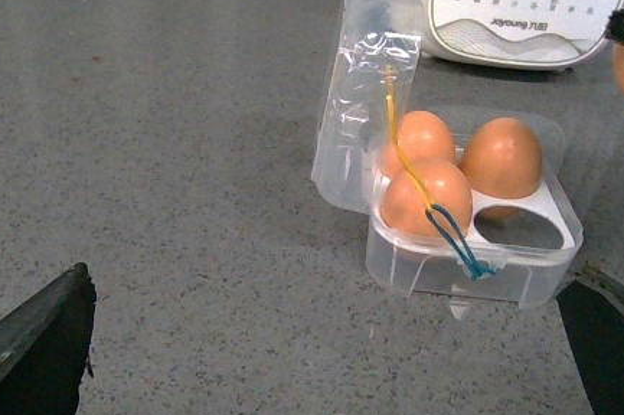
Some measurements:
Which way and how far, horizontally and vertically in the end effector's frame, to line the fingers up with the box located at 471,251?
Right: 8.3 cm, down: 10.0 cm
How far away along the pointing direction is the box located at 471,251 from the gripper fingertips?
About 13.6 cm
